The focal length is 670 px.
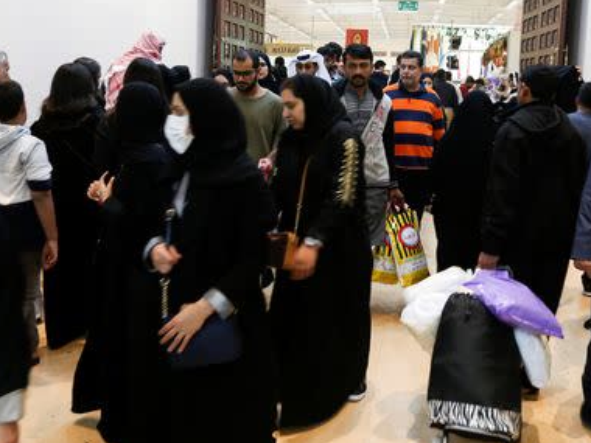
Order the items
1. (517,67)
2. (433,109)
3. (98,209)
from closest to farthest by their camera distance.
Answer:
(98,209), (433,109), (517,67)

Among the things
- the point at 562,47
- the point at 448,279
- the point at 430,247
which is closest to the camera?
the point at 448,279

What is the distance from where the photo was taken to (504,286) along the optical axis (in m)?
2.51

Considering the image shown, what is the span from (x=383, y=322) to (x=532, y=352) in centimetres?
190

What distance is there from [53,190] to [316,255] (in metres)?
1.79

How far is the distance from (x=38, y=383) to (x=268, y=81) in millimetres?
4247

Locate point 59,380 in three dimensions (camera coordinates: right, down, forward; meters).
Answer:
(-1.14, 0.77, 3.43)

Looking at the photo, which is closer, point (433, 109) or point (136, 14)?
point (433, 109)

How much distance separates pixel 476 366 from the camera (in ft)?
7.93

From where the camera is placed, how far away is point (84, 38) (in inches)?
252

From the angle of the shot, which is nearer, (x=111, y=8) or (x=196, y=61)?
(x=111, y=8)

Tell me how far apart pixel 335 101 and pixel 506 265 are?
1.16 metres

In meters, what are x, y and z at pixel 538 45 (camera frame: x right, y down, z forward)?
(3.46, -2.50, 9.08)

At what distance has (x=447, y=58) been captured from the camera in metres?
12.2

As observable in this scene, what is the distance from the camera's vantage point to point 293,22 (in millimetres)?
24944

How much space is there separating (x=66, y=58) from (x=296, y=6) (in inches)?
632

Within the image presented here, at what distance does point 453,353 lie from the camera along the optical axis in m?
2.46

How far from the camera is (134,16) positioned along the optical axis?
734 cm

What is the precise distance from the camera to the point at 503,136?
9.64ft

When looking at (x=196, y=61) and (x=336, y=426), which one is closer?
(x=336, y=426)

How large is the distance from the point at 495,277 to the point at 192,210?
51.9 inches

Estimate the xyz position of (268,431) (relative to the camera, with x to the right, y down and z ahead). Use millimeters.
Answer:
(-85, 716, 2327)

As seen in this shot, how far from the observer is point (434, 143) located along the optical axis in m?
4.46
